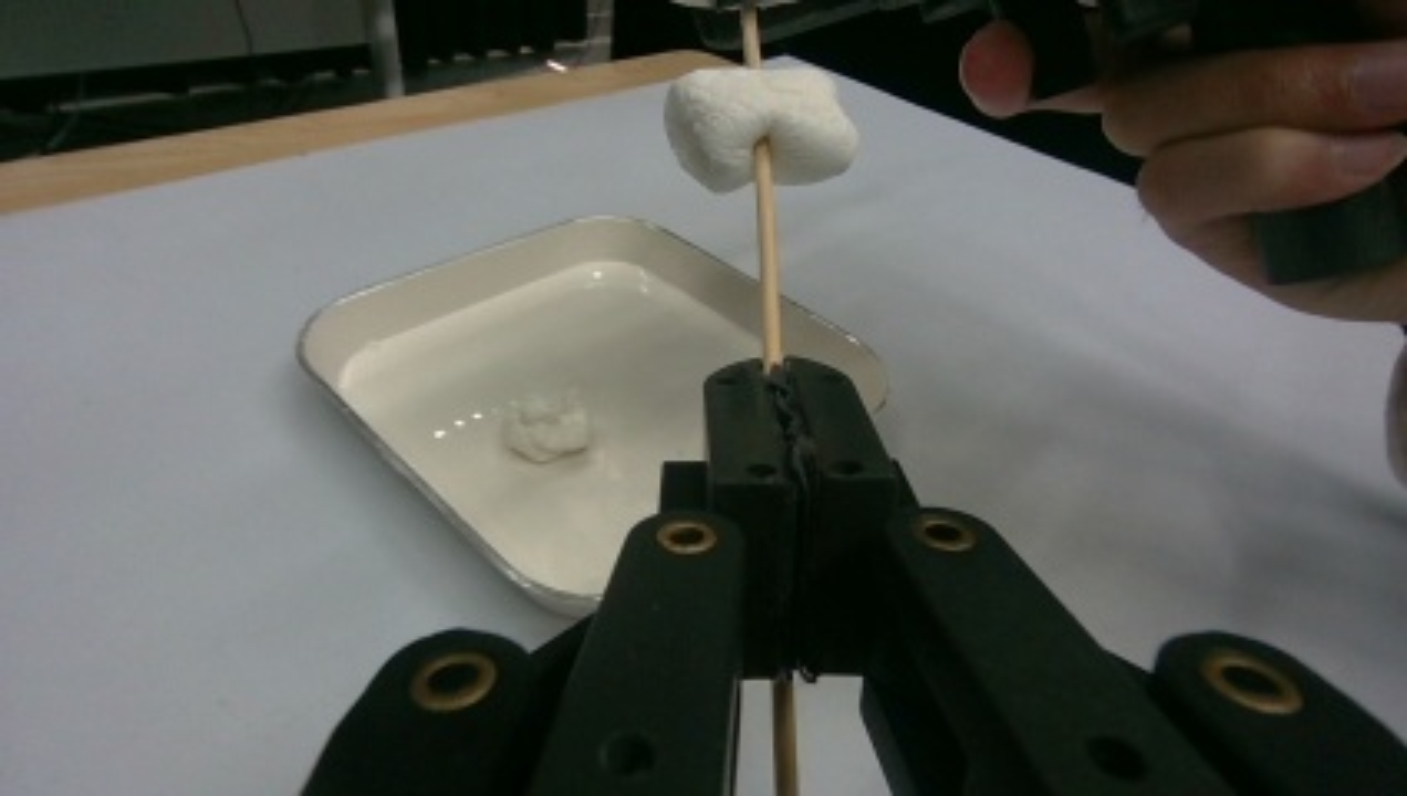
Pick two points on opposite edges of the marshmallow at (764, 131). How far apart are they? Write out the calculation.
Physical size ≈ 2.8 cm
Opposite edges: (668, 131), (854, 131)
Size in the image = 854 - 668 = 186 px
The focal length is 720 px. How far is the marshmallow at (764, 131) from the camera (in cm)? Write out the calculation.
Depth = focal length · physical size / size in the image = 720 · 2.8 / 186 = 10.8 cm
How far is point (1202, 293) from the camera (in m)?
0.373
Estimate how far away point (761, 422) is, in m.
0.089
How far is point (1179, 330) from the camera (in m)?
0.340
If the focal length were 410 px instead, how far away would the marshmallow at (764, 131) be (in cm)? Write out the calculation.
Depth = focal length · physical size / size in the image = 410 · 2.8 / 186 = 6.2 cm
